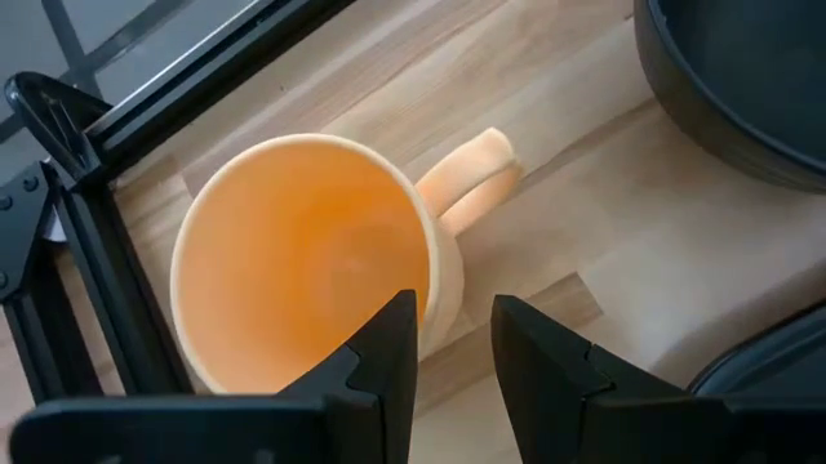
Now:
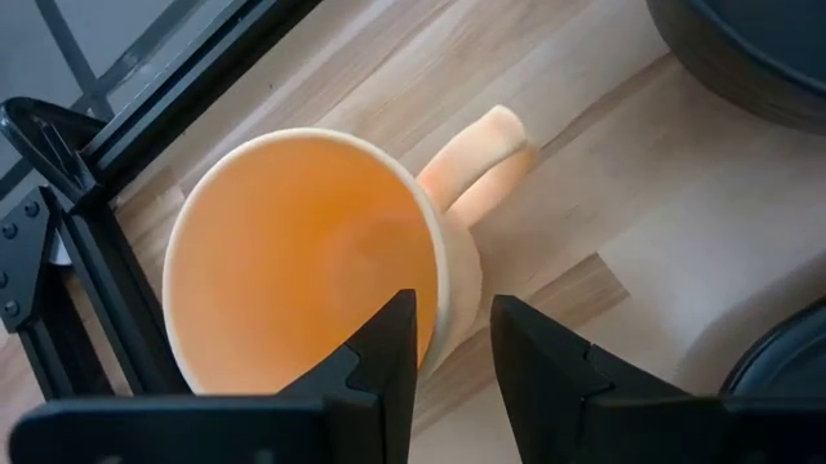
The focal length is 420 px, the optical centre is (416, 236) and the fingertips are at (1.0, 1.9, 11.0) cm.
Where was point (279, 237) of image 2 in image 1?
[287, 234]
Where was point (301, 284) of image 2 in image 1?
[301, 279]
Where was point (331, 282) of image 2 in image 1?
[327, 280]
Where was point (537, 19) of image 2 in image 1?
[539, 54]
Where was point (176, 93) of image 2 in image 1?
[189, 84]
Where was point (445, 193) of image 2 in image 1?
[440, 202]
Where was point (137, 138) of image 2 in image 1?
[146, 124]
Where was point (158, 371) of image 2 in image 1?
[147, 355]
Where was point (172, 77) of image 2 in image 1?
[188, 68]
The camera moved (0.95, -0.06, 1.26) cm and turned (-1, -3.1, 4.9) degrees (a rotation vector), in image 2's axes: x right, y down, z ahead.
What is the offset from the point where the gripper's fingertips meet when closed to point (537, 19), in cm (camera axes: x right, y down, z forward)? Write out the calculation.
Same point in image 1: (539, 54)
Lens distortion: small
Without the rotation = (539, 54) rotated by (1, 3.1, -4.9) degrees = (548, 31)
Parallax in y = 31 - 19 = 12 px
Pixels from centre = 31 - 236 = -205 px
Depth = (focal length * move down - pixels from centre * move ahead) / parallax = (420 * (-0.06) - (-205) * 1.26) / 12 = (-25.2 - (-258.3)) / 12 = 233.1 / 12 = 19.4 cm
Right of the camera = (x - centre x) * depth / focal length = (537 - 416) * 19.4 / 420 = 5.6 cm
Down from the camera = (y - centre y) * depth / focal length = (19 - 236) * 19.4 / 420 = -10.0 cm
Offset = (right, down, depth) - fingertips = (5.6, -10.0, 19.4) - (1.0, 1.9, 11.0) = (4.6, -11.9, 8.4) cm
Between the fingers? no
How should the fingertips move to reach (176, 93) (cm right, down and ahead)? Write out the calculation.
Same point in image 1: (189, 84)
Lens distortion: small
Without the rotation = (189, 84) rotated by (1, 3.1, -4.9) degrees = (204, 99)
Parallax in x = 204 - 176 = 28 px
Pixels from centre = 204 - 416 = -212 px
Depth = (focal length * move right - pixels from centre * move ahead) / parallax = (420 * 0.95 - (-212) * 1.26) / 28 = (399 - (-267.12)) / 28 = 666.12 / 28 = 23.8 cm
Right of the camera ≈ -13.8 cm
Down from the camera ≈ -8.2 cm
Offset = (right, down, depth) - fingertips = (-13.8, -8.2, 23.8) - (1.0, 1.9, 11.0) = (-14.8, -10.1, 12.8) cm
Between the fingers? no
